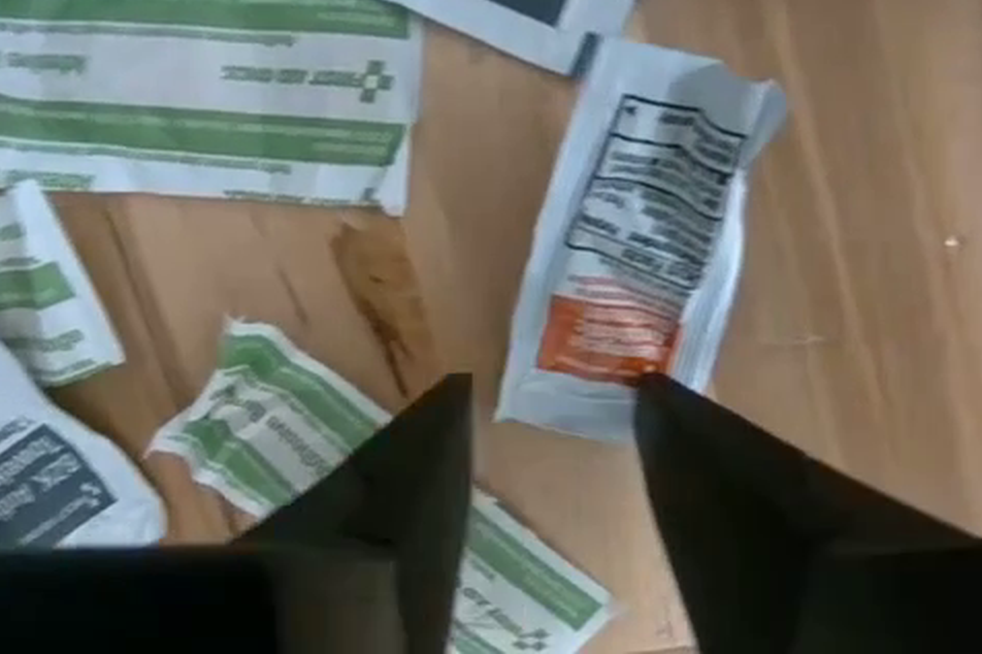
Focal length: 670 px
Reading the image from its left edge, does the green strip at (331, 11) come later than the white sachet at (64, 492)?
[1] no [2] yes
2
Would the test x < width / 2 evaluate to true for the green strip?
[1] no [2] yes
2
Does the left half of the photo contain less or more of the white sachet at (64, 492) than the right half?
[1] less [2] more
2
